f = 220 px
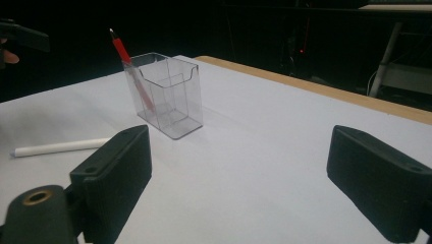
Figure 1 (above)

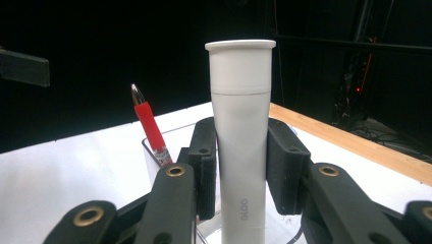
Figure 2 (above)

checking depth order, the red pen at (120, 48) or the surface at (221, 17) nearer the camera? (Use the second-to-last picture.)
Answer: The red pen at (120, 48)
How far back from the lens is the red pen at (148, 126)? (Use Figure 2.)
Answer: 176 millimeters
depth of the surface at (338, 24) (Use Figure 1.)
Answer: 1746 millimeters
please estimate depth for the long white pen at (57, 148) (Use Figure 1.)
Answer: 317 millimeters
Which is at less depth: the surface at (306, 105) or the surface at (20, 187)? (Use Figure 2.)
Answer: The surface at (20, 187)
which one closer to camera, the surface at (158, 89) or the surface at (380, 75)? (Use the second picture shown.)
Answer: The surface at (158, 89)
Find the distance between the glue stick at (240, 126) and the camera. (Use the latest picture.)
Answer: 75 millimeters
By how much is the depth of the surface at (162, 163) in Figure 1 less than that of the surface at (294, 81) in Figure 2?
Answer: 1215 millimeters
